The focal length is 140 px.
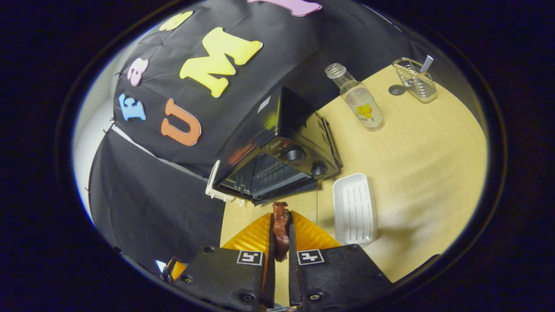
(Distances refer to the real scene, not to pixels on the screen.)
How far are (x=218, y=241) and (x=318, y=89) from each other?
4.169ft

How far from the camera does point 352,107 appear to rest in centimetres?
24.3

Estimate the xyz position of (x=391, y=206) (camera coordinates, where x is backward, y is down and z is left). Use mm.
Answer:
(-175, 98, -207)

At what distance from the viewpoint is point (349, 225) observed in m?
0.220

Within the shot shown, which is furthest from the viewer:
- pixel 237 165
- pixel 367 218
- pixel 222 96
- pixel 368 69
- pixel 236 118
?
pixel 236 118

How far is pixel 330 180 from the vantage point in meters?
0.330

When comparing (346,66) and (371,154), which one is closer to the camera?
(371,154)

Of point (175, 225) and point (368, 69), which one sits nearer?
point (368, 69)

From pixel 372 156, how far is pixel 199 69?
0.750m

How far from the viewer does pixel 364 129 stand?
0.311 m

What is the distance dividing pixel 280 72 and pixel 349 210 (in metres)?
0.569

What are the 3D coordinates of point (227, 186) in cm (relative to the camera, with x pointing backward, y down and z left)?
(-41.8, 9.7, 16.1)

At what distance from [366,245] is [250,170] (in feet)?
1.476

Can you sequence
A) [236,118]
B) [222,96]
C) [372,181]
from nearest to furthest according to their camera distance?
1. [372,181]
2. [222,96]
3. [236,118]

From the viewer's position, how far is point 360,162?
0.281 m

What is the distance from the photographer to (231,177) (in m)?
0.438

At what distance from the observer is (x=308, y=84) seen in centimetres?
47.8

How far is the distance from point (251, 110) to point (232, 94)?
0.127 metres

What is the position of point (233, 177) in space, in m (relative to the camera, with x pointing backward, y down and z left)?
(-0.441, 0.070, 0.147)

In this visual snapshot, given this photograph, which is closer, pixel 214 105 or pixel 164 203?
pixel 214 105

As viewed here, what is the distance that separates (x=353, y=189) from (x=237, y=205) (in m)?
0.607

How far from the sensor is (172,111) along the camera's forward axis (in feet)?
1.923

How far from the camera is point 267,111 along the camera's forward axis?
295 mm
